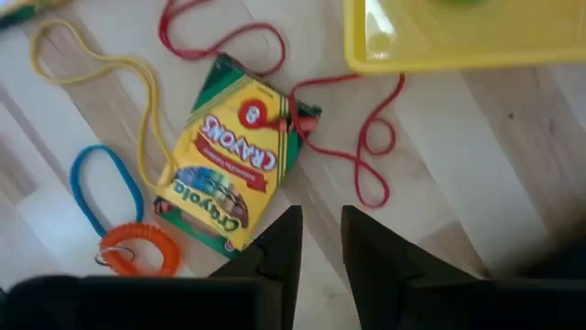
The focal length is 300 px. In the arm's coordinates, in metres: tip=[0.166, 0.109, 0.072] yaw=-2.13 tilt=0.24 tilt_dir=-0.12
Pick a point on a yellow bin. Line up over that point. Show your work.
Yellow bin: pixel (406, 35)
Where the gripper would land: (323, 175)
Error right in the picture ≈ 0.047 m
Error up in the picture ≈ 0.085 m
Picture right, in the arm's axes = (cos(yaw), sin(yaw)) = (cos(-2.13), sin(-2.13)) = (-0.531, -0.848)
Picture up, in the arm's axes = (-sin(yaw), cos(yaw)) = (0.848, -0.531)
Move = error right × picture right + error up × picture up = 0.047 × (-0.531, -0.848) + 0.085 × (0.848, -0.531) = (0.047, -0.085) m
New position = tip + move = (0.166, 0.109) + (0.047, -0.085) = (0.213, 0.024) m
Length of the move = √(0.047² + (-0.085)²) = 0.097 m
Lined up to begin with (within 0.02 m)? 0.097 ≥ 0.02, so no
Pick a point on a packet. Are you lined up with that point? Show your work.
Packet: pixel (239, 143)
Where the gripper would land: (323, 175)
Error right in the picture ≈ -0.050 m
Error up in the picture ≈ 0.022 m
Picture right, in the arm's axes = (cos(yaw), sin(yaw)) = (cos(-2.13), sin(-2.13)) = (-0.531, -0.848)
Picture up, in the arm's axes = (-sin(yaw), cos(yaw)) = (0.848, -0.531)
Move = error right × picture right + error up × picture up = -0.050 × (-0.531, -0.848) + 0.022 × (0.848, -0.531) = (0.045, 0.031) m
New position = tip + move = (0.166, 0.109) + (0.045, 0.031) = (0.211, 0.140) m
Length of the move = √(0.045² + 0.031²) = 0.055 m
Lined up (within 0.02 m)? 0.055 ≥ 0.02, so no
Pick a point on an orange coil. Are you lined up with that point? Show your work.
Orange coil: pixel (126, 232)
Where the gripper would land: (323, 175)
Error right in the picture ≈ -0.134 m
Error up in the picture ≈ -0.040 m
Picture right, in the arm's axes = (cos(yaw), sin(yaw)) = (cos(-2.13), sin(-2.13)) = (-0.531, -0.848)
Picture up, in the arm's axes = (-sin(yaw), cos(yaw)) = (0.848, -0.531)
Move = error right × picture right + error up × picture up = -0.134 × (-0.531, -0.848) + (-0.040) × (0.848, -0.531) = (0.037, 0.135) m
New position = tip + move = (0.166, 0.109) + (0.037, 0.135) = (0.203, 0.244) m
Length of the move = √(0.037² + 0.135²) = 0.140 m
Lined up (within 0.02 m)? 0.140 ≥ 0.02, so no
